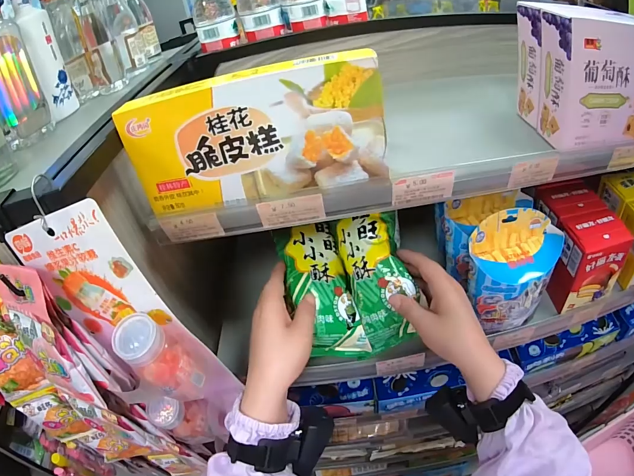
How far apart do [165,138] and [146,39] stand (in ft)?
1.543

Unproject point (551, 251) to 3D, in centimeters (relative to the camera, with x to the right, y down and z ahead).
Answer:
(25.0, 1.9, 33.3)

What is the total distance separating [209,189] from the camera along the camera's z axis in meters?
0.298

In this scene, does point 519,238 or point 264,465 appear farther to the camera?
point 519,238

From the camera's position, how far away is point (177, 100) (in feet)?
0.818

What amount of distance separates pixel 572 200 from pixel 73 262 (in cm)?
52.3

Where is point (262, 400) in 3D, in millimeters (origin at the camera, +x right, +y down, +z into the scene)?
(-44, 139, 289)

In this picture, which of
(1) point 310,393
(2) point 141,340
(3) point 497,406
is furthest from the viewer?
(1) point 310,393

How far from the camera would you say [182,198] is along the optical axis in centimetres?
30.5

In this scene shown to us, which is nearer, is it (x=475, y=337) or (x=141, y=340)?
(x=141, y=340)

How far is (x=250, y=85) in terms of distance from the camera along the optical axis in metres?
0.245

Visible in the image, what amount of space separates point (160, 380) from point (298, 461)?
162mm

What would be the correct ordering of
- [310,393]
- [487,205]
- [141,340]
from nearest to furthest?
[141,340]
[487,205]
[310,393]

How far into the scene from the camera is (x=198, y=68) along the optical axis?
45.2 centimetres

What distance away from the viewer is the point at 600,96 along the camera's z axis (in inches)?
9.78

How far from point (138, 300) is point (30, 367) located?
0.168 m

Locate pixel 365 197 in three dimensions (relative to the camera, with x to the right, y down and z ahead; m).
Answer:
(0.041, -0.033, 0.305)

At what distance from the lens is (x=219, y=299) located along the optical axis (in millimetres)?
517

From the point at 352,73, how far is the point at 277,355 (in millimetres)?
232

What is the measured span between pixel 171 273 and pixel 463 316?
31.2 centimetres

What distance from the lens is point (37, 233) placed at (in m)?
0.204

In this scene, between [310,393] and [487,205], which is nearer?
[487,205]

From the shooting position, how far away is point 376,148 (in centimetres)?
27.9
